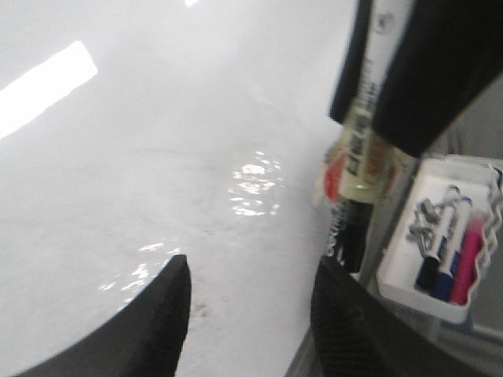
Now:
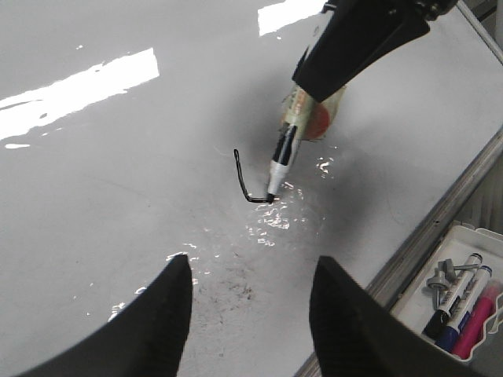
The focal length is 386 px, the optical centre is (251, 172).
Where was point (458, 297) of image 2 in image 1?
[444, 237]
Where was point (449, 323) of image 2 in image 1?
[440, 269]
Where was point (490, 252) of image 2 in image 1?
[466, 180]
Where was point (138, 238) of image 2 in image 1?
[34, 283]
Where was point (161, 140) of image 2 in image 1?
[45, 148]
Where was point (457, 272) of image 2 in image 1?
[437, 211]
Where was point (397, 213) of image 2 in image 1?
hidden
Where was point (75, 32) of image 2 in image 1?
out of view
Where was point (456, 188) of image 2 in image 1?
hidden
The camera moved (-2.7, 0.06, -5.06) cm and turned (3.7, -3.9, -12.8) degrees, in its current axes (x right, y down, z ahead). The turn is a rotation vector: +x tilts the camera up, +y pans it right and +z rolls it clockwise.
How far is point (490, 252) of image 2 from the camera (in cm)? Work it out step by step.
Same point in image 1: (466, 180)
Lens distortion: small
Without the rotation = (466, 180) rotated by (-3.7, 3.9, 12.8) degrees = (493, 259)
Disparity in y = 259 - 252 = 7 px, too small to triangulate
Estimated depth: about 52.5 cm
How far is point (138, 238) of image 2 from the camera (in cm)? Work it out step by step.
Same point in image 1: (34, 283)
Lens distortion: small
Without the rotation = (34, 283) rotated by (-3.7, 3.9, 12.8) degrees = (43, 258)
Disparity in x = 43 - 138 = -95 px
Pixels from centre = 43 - 251 = -208 px
Depth = (focal length * move right - pixels from centre * move ahead) / disparity = (386 * (-2.7) - (-208) * (-5.06)) / (-95) = (-1042.2 - 1052.48) / (-95) = -2094.68 / (-95) = 22.0 cm
